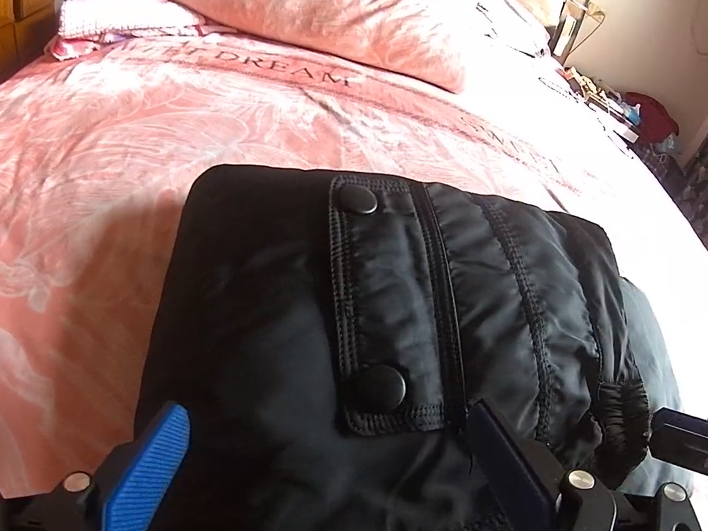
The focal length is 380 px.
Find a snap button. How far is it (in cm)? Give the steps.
Pixel: (357, 200)
Endpoints: (337, 195), (377, 203)
Size in pixels = √((377 − 337)² + (203 − 195)²) = 41 px
Physical size ≈ 1.8 cm
Distance = focal length × physical size / size in pixels = 380 × 1.8 / 41 = 16.7 cm
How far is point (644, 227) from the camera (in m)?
0.49
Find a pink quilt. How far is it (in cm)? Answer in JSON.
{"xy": [82, 150], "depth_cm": 27.3}
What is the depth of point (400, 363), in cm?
12.4
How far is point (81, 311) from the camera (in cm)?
19.2
